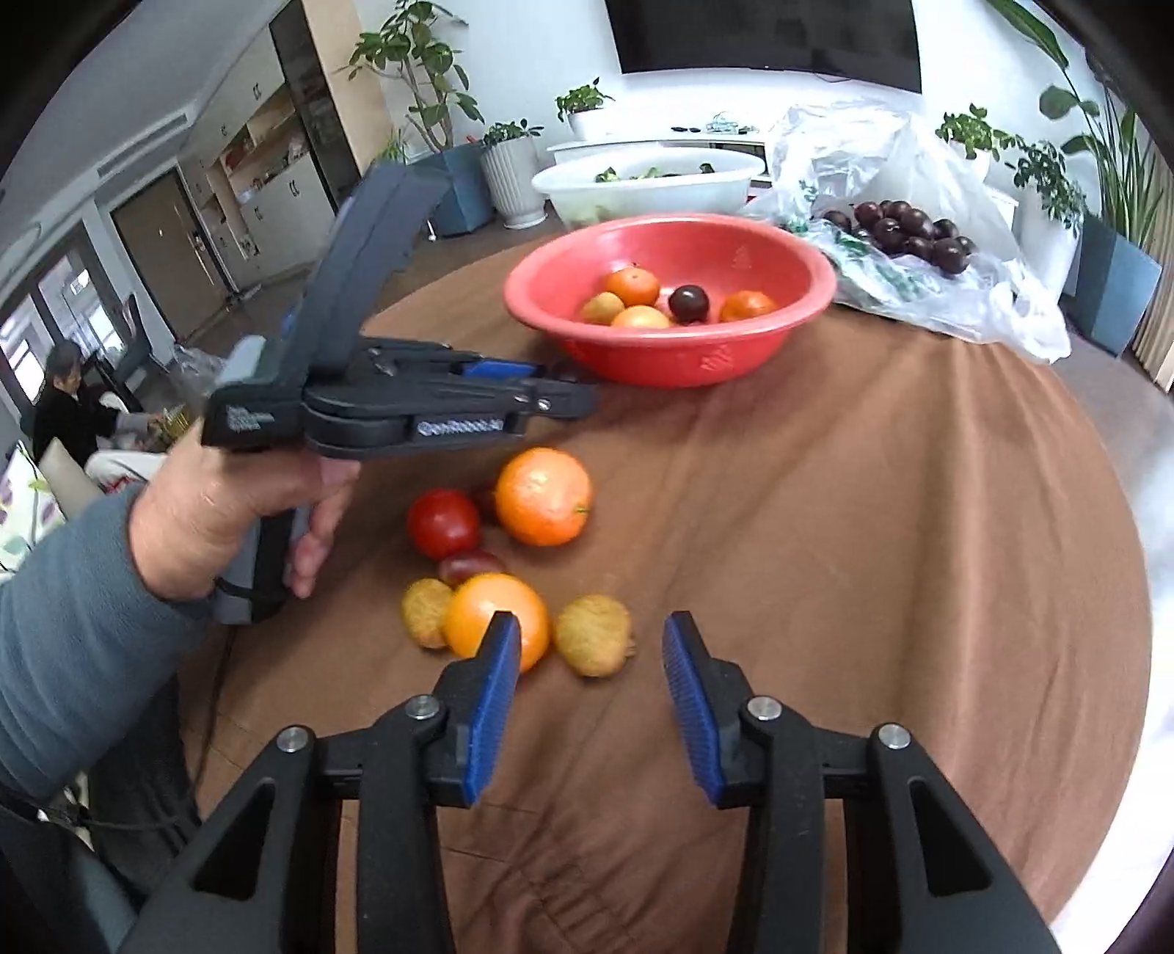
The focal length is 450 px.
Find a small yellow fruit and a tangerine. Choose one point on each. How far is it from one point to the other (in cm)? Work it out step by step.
Small yellow fruit: pixel (593, 630), depth ≈ 14.1 cm
Tangerine: pixel (544, 492), depth ≈ 16.8 cm
Gap in the image plane ≈ 4.9 cm
Depth gap = 16.8 - 14.1 = 2.7 cm
Distance = √(gap in the image plane² + depth gap²) = √(4.9² + 2.7²) = 5.6 cm
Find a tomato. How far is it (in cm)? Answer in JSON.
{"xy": [442, 521], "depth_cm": 17.9}
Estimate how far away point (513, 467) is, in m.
0.176
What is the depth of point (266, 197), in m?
2.392
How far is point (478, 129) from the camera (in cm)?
165.5
